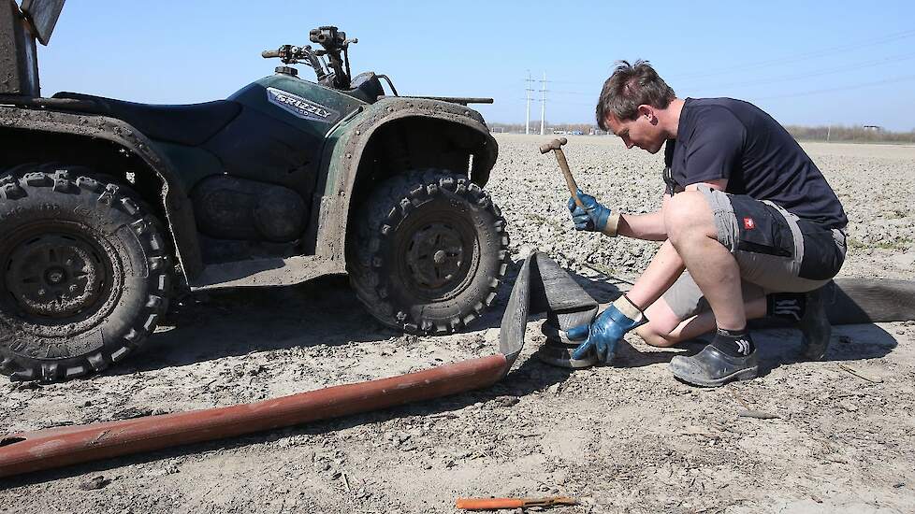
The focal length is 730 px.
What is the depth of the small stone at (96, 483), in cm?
250.8
